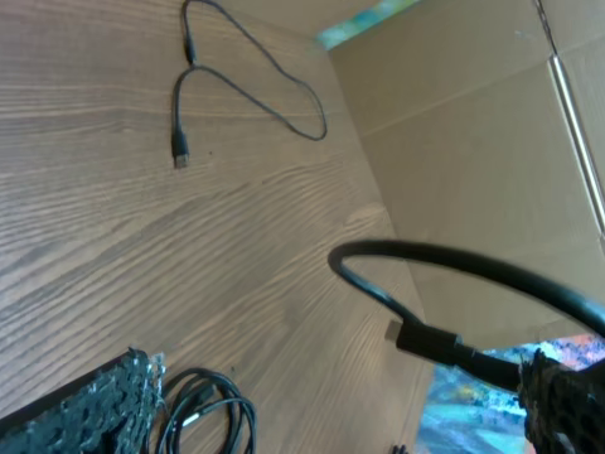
**Question:** Would a 100 millimeters advance of the TCP along its approach vector fall short of the small plug at <179, 138>? Reply YES or NO.
**Answer:** YES.

**Question:** Check whether the small plug at <179, 138> lies right of the TCP. Reply YES or NO.
**Answer:** NO.

